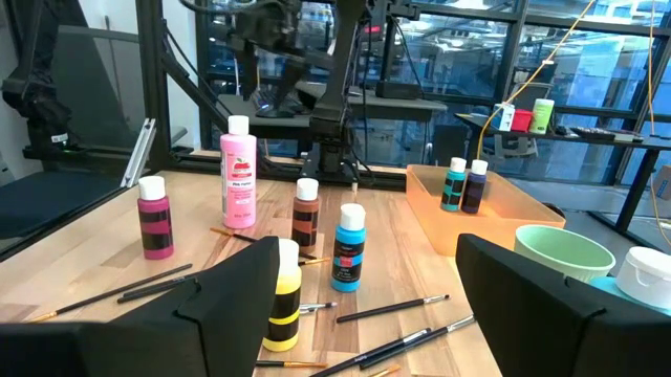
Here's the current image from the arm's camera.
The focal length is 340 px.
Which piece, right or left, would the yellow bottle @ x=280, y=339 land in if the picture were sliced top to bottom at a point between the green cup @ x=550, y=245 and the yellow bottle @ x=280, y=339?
left
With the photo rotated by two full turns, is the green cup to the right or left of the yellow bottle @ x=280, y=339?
right
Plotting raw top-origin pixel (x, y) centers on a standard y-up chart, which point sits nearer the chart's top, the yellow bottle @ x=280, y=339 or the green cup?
the yellow bottle
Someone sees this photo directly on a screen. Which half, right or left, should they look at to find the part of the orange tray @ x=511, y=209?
right
